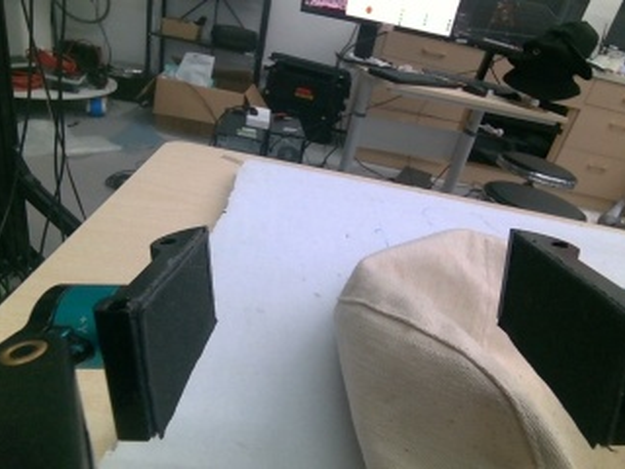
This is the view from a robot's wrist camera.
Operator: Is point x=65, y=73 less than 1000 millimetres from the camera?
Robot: No
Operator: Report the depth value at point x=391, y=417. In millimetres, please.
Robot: 132 millimetres
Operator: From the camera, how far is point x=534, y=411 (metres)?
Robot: 0.109 metres
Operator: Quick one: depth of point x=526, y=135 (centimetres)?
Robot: 295.1 centimetres
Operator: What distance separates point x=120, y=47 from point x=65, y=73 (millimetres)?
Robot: 690 millimetres
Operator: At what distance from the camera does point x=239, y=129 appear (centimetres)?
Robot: 159.5 centimetres
